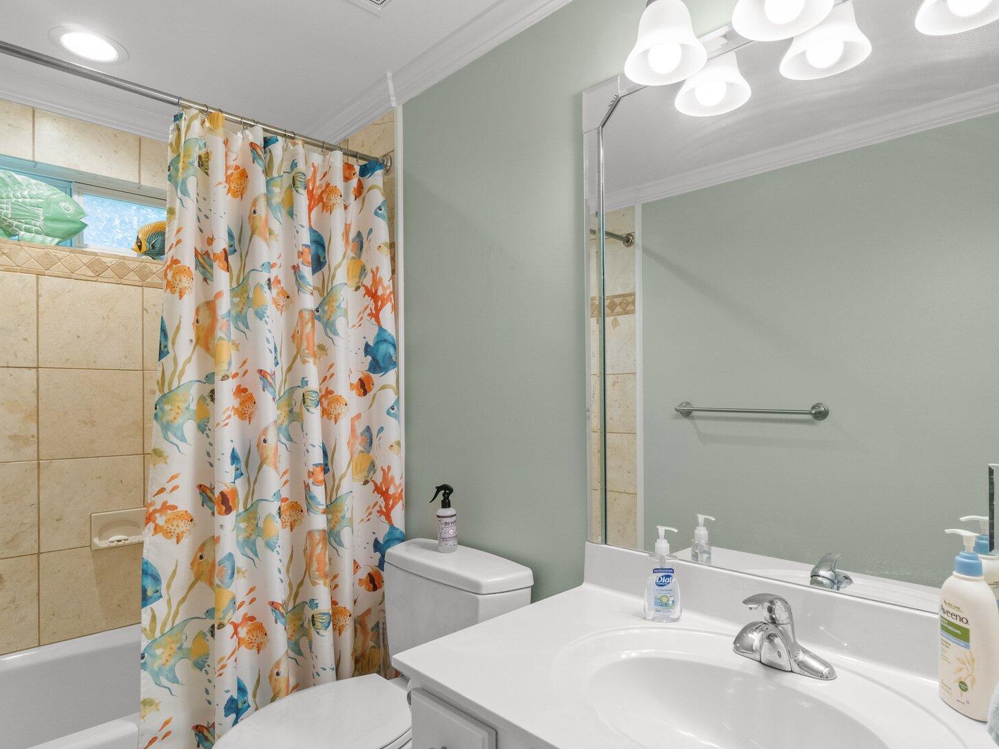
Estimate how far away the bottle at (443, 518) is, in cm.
171.6
